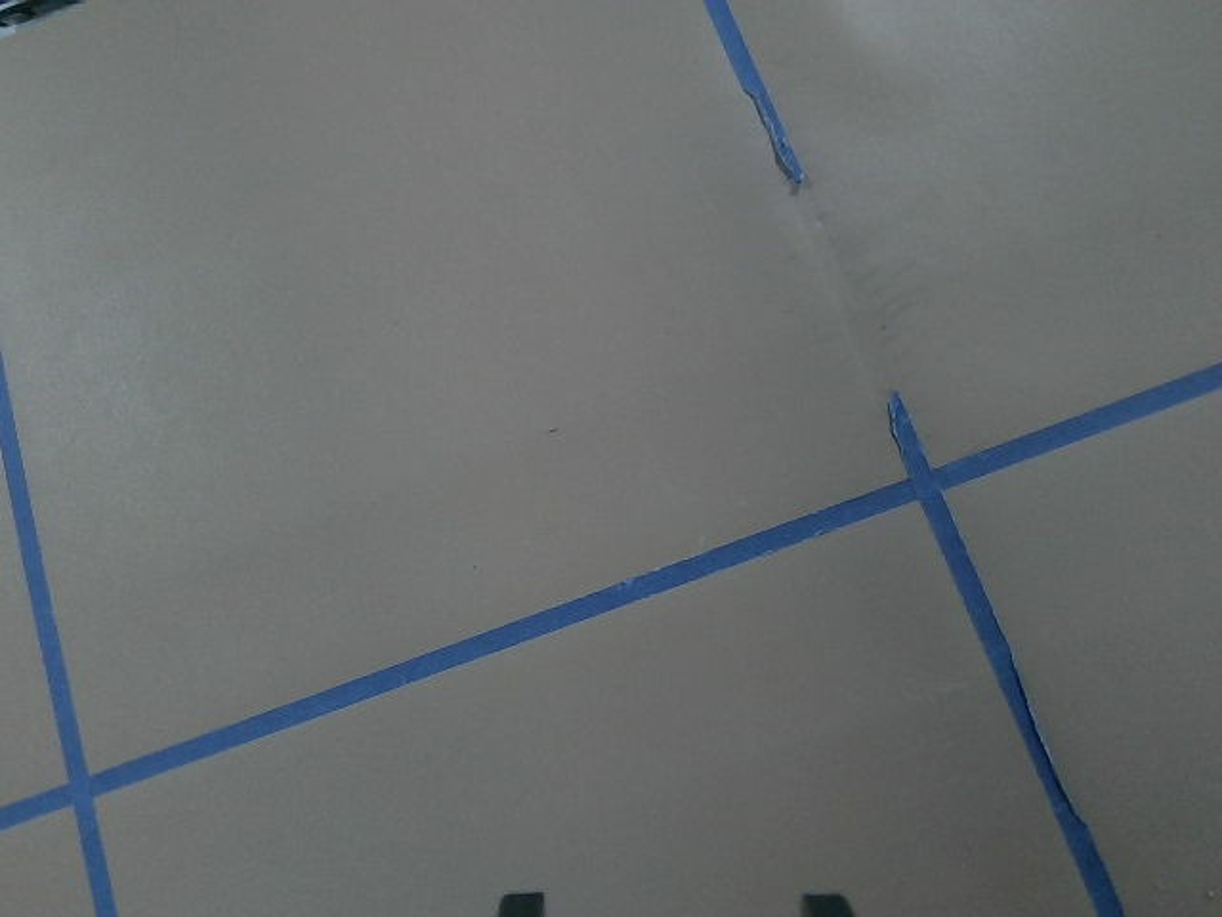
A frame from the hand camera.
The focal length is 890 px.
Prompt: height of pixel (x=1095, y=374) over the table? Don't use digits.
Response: zero millimetres

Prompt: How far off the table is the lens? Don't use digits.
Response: three hundred ninety millimetres

